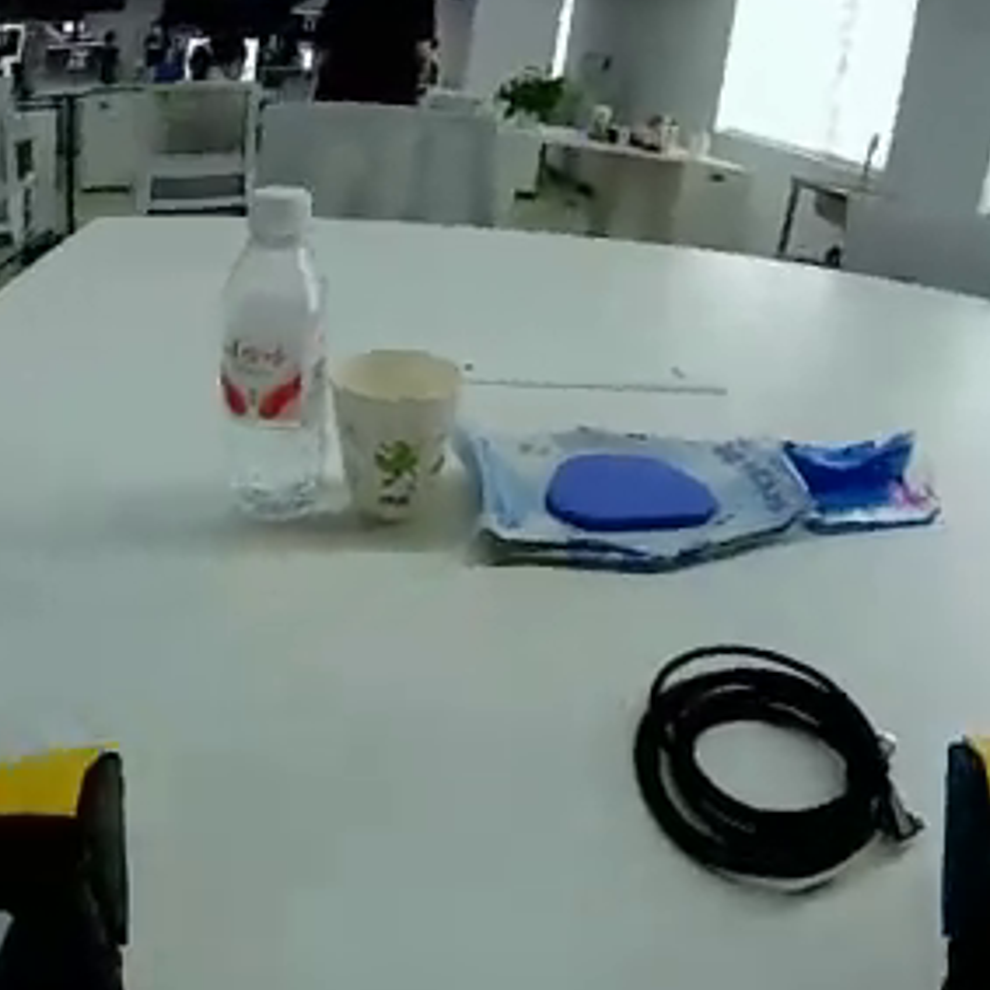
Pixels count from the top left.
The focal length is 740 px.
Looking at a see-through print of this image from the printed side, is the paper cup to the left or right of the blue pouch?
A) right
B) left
B)
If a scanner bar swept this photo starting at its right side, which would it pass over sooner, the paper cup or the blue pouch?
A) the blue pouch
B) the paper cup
A)
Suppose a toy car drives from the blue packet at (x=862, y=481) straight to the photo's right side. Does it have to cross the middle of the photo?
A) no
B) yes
A)
